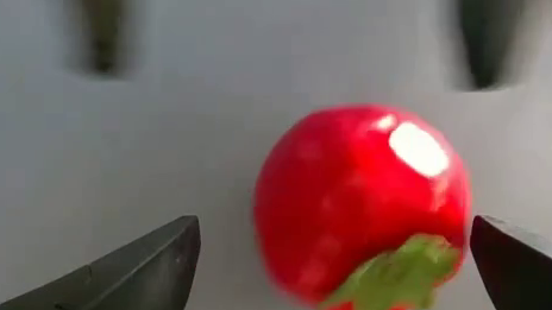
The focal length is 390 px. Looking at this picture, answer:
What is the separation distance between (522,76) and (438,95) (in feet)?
0.182

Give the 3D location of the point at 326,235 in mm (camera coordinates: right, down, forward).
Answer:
(13, 21, 99)

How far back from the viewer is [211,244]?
0.154 meters

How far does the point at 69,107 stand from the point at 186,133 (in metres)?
0.046

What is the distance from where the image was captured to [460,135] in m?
0.185

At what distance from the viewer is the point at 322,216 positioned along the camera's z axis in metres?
0.099

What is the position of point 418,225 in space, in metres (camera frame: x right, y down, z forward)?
(0.037, 0.018, 0.096)

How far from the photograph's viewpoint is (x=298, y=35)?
7.40 inches

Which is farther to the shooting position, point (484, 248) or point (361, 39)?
point (361, 39)

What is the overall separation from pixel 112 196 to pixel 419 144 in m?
0.116

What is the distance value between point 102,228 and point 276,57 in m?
0.104

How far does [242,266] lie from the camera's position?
0.153 m

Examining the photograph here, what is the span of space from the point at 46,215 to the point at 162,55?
0.260 feet

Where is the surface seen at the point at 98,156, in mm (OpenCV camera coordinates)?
(-70, 1, 158)

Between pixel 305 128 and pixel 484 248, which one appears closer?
pixel 484 248

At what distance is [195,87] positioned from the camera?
17.3 cm

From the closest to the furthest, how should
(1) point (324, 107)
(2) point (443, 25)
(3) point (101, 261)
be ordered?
(3) point (101, 261)
(1) point (324, 107)
(2) point (443, 25)

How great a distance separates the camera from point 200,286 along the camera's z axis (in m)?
0.149

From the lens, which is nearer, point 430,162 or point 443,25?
point 430,162

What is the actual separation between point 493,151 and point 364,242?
0.126m

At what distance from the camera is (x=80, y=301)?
0.210ft

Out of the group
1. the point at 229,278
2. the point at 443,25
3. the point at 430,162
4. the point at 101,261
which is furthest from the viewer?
the point at 443,25

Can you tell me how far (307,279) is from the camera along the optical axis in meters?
0.103
